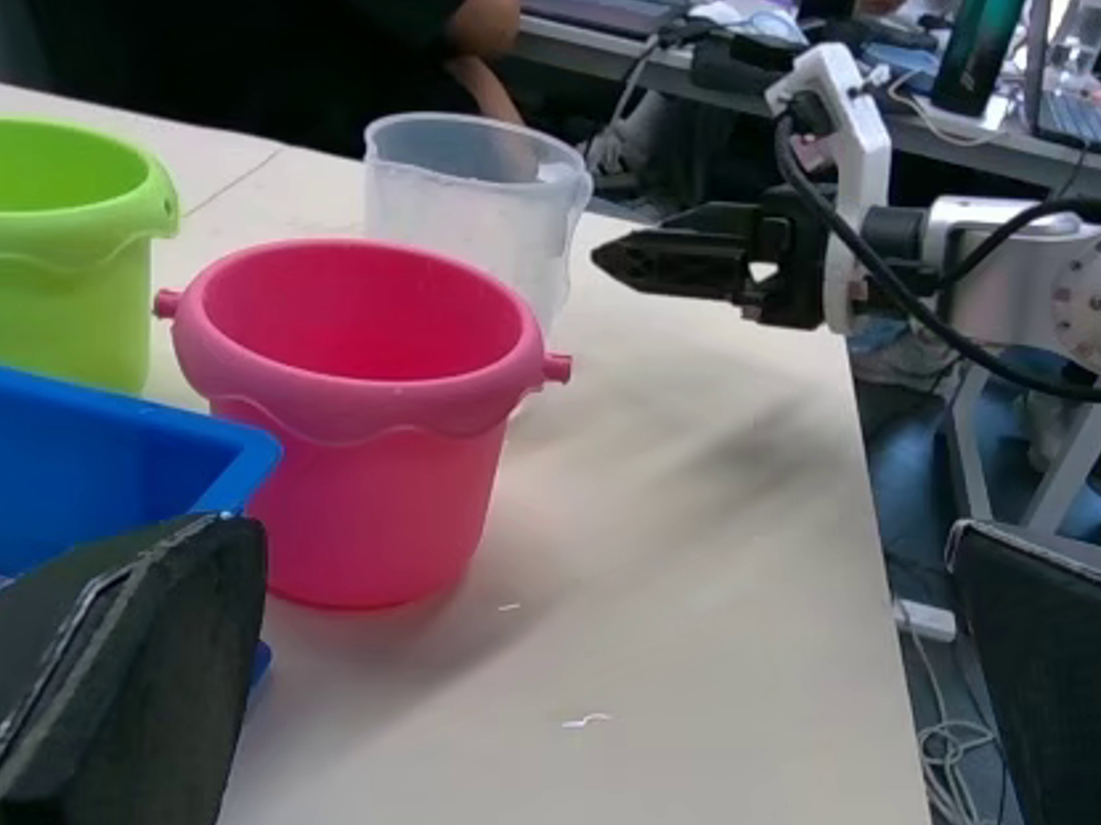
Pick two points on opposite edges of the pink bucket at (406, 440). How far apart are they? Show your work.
True span ~ 11.9 cm
Edge pixels: (324, 243), (462, 573)
Apparent span = sqrt((462 - 324)**2 + (573 - 243)**2) = 358 px
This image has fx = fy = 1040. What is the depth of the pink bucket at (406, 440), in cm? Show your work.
Depth = focal length * true span / apparent span = 1040 * 11.9 / 358 = 34.6 cm
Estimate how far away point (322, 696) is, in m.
0.288
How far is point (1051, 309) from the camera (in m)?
0.387
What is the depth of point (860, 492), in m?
0.420
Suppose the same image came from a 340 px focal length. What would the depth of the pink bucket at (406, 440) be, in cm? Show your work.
Depth = focal length * true span / apparent span = 340 * 11.9 / 358 = 11.3 cm
